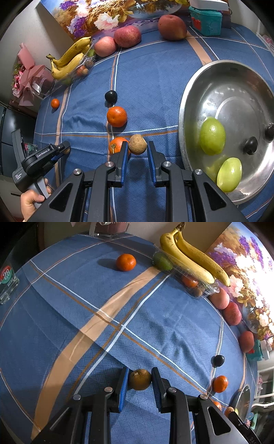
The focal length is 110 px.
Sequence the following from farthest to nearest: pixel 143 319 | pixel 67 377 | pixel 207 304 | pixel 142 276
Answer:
pixel 207 304 → pixel 142 276 → pixel 143 319 → pixel 67 377

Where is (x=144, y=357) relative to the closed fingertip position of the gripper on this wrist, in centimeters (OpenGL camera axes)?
(0.8, 1.4, -0.7)

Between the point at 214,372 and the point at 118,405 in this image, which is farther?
the point at 214,372

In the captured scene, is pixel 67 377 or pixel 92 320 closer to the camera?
pixel 67 377

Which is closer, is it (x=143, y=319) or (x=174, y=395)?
(x=174, y=395)

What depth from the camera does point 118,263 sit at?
158 mm

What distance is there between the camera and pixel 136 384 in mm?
107

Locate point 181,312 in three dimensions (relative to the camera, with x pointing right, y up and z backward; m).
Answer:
(0.081, 0.057, -0.183)

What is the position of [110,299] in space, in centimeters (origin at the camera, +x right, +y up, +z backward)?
(-4.3, 6.5, -14.7)

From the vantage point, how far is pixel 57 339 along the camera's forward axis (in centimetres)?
10.9

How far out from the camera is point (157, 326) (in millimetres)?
155

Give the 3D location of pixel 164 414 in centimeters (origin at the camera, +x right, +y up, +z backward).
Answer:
(3.8, -10.6, -12.3)

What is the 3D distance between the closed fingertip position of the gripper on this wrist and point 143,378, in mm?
23

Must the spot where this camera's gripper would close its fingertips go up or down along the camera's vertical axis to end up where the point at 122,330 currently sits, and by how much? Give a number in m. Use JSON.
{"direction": "up", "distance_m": 0.050}

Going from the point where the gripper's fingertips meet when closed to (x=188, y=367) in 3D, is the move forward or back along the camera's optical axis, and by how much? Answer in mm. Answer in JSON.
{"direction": "forward", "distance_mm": 25}

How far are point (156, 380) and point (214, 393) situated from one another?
17.4 centimetres

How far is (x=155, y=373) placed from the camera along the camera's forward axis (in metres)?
0.106

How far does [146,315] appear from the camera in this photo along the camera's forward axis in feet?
0.511

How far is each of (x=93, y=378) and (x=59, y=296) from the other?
139mm

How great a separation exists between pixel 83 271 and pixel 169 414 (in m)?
0.290

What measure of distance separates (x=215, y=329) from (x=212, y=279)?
12.6 centimetres

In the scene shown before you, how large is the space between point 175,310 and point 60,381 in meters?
0.214

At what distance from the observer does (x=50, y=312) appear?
0.113m

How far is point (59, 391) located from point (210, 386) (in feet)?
0.827

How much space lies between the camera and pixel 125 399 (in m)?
0.116

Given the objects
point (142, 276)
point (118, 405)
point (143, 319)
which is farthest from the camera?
point (142, 276)

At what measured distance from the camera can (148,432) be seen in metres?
0.109
